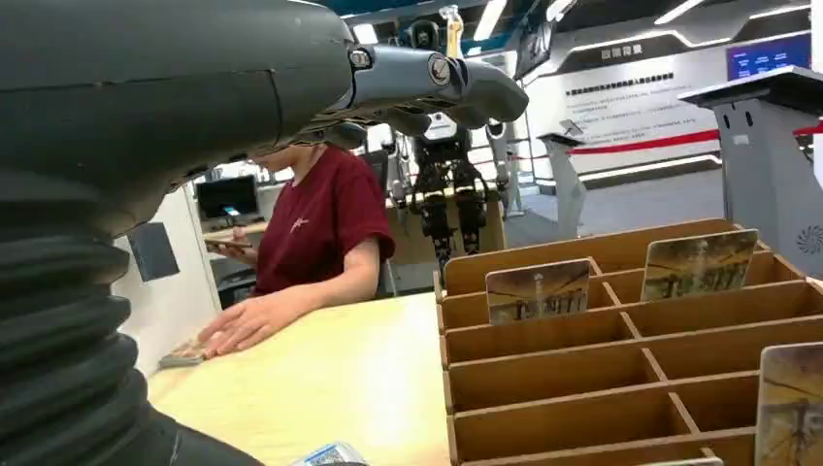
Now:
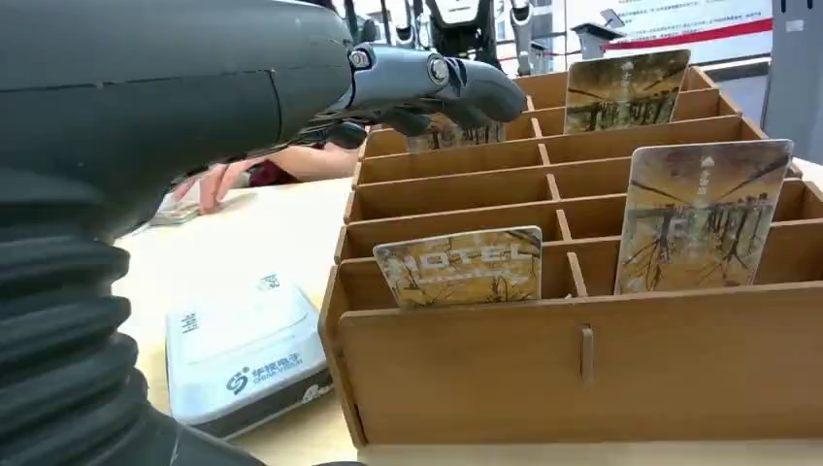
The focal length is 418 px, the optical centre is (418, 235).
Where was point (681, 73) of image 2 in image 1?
[751, 248]
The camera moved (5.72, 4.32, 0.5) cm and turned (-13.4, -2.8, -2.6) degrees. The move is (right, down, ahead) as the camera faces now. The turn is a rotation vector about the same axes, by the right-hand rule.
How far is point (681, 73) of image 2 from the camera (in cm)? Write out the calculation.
Same point in image 1: (751, 248)
Lens distortion: small
Without the rotation = (751, 248) rotated by (13.4, 2.8, 2.6) degrees = (793, 164)
Shift in x = 793 - 681 = 112 px
Pixels from centre = 793 - 418 = 375 px
Depth = (focal length * move right - pixels from centre * move ahead) / shift = (418 * 5.72 - 375 * 0.5) / 112 = (2390.96 - 187.5) / 112 = 2203.46 / 112 = 19.7 cm
